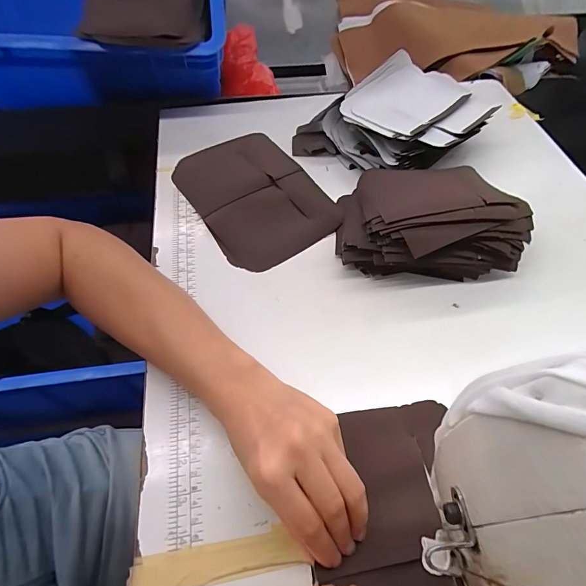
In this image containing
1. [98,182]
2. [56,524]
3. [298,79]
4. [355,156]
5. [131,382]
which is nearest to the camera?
[56,524]

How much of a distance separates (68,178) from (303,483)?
62.3 centimetres

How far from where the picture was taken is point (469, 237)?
33.7 centimetres

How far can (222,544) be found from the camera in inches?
9.75

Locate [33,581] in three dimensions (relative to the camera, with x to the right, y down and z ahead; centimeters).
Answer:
(-23.4, 26.0, 33.8)

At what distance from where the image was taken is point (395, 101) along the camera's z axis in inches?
19.26

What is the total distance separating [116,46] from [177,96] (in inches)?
3.99

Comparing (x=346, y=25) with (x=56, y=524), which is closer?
(x=56, y=524)

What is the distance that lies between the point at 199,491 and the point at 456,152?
0.470 m

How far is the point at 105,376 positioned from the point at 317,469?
418 mm

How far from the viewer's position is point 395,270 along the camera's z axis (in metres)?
0.359

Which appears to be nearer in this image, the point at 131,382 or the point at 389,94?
the point at 389,94

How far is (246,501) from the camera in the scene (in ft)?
0.862

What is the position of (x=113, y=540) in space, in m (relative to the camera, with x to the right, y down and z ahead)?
(-0.192, 0.266, 0.401)

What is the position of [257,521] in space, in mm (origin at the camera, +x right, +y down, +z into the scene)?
(-24, 156, 255)

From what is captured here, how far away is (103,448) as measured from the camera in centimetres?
46.3

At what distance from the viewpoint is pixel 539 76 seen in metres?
0.563

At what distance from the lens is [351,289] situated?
0.366m

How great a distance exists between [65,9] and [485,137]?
2.376ft

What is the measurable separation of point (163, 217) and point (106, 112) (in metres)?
0.202

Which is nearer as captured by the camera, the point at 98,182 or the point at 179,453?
the point at 179,453

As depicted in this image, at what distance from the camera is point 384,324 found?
0.358 m

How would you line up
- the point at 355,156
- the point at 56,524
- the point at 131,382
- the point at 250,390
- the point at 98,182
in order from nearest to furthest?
the point at 250,390 < the point at 56,524 < the point at 355,156 < the point at 131,382 < the point at 98,182
